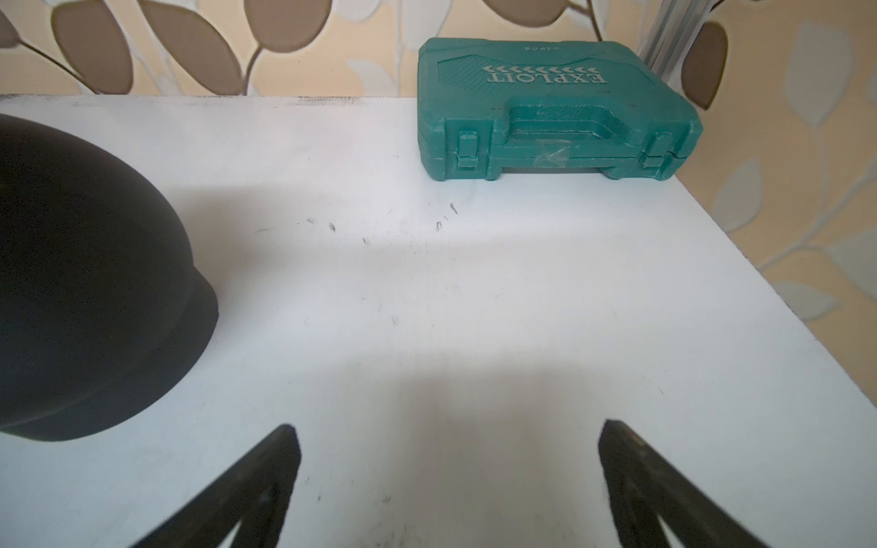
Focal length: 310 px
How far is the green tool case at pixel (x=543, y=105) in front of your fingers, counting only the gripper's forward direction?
roughly 0.237 meters

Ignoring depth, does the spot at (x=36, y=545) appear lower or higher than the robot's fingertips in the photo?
lower

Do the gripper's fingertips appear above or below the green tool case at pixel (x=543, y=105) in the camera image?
below

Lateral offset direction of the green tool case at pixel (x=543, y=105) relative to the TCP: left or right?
right

